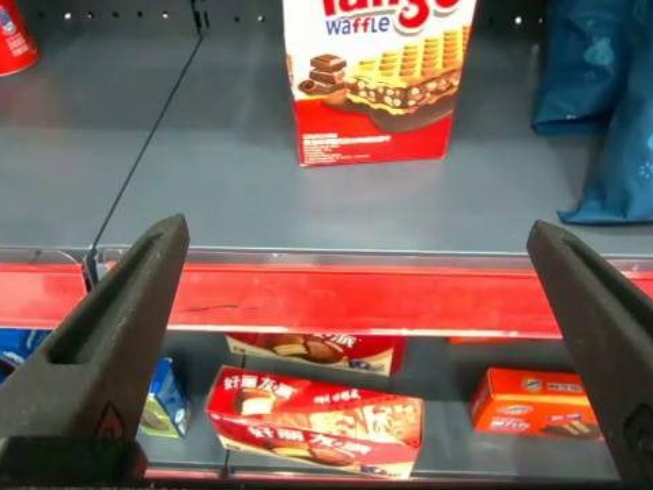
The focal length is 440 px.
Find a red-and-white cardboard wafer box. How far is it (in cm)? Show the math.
Location: (348, 429)
Opposite edges: (208, 405), (420, 441)
Size in the image = √((420 - 208)² + (441 - 405)²) = 215 px
Real size ≈ 24.2 cm
Depth = focal length · real size / size in the image = 440 · 24.2 / 215 = 49.5 cm
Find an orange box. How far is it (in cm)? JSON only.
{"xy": [529, 402], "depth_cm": 52.4}
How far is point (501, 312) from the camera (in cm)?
24.7
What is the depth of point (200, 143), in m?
0.320
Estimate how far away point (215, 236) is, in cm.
25.6
